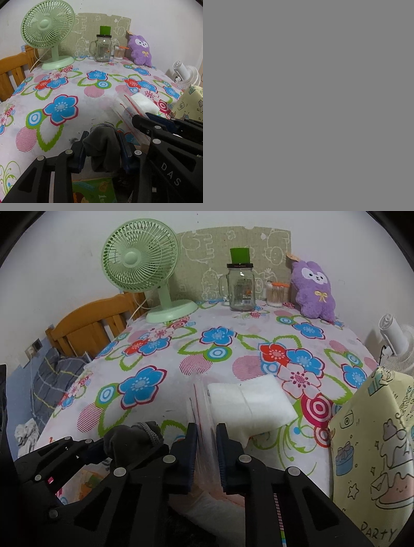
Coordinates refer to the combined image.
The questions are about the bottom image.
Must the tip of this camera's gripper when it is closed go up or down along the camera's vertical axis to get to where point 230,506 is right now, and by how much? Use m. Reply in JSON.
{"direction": "down", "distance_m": 0.063}

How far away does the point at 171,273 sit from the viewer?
316mm

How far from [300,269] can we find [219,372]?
16.96 inches

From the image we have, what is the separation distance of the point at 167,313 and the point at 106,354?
8.02 inches

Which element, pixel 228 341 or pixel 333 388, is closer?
pixel 333 388

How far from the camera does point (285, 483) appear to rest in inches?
2.37

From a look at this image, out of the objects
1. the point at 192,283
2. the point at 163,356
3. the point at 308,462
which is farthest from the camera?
the point at 192,283

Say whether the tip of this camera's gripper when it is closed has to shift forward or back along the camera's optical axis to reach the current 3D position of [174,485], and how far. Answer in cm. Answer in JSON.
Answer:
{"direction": "back", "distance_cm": 6.5}

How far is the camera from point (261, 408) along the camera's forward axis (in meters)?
0.147

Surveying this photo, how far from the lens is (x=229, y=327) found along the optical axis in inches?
13.13

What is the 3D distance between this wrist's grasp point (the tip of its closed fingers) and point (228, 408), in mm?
34

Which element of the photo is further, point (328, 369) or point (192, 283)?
point (192, 283)

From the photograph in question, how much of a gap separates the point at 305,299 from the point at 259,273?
188 mm

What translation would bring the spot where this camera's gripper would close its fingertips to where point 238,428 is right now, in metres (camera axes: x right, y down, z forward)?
(0.029, 0.001, 0.011)

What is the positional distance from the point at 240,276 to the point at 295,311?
7.79 inches

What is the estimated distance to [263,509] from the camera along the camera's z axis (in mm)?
44

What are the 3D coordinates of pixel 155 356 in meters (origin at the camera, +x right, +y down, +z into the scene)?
(-0.096, -0.060, 0.290)

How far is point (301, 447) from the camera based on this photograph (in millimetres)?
135

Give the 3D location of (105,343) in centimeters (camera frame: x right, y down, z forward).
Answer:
(-53.9, -23.8, 71.2)

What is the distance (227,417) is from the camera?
0.144 metres

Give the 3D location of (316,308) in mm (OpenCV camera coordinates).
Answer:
(304, -220, 318)

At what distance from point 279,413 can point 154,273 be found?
387 mm

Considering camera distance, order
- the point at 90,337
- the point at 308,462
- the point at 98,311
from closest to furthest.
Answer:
the point at 308,462, the point at 98,311, the point at 90,337

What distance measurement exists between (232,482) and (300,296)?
1.598 ft

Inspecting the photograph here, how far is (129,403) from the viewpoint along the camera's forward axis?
214 millimetres

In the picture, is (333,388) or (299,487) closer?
(299,487)

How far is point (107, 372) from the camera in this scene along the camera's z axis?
283mm
